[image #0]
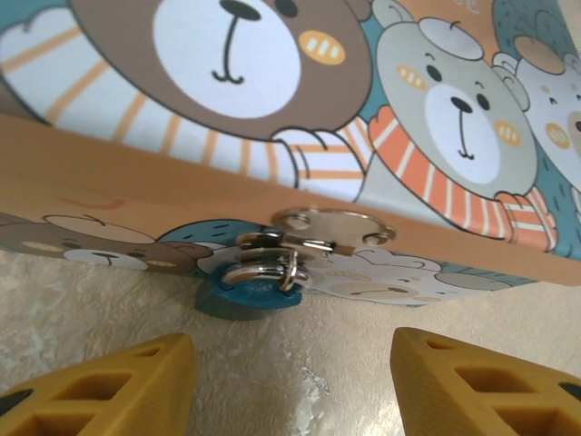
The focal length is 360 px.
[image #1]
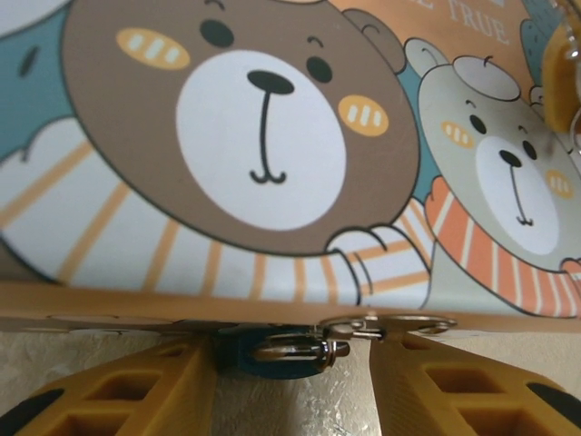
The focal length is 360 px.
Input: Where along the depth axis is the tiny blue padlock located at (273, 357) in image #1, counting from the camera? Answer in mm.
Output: ~73 millimetres
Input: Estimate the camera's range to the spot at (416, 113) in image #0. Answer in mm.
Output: ~65 millimetres
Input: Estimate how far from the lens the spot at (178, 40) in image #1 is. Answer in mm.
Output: ~43 millimetres
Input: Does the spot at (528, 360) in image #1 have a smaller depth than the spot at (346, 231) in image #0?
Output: no
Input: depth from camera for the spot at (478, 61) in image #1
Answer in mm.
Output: ~73 millimetres
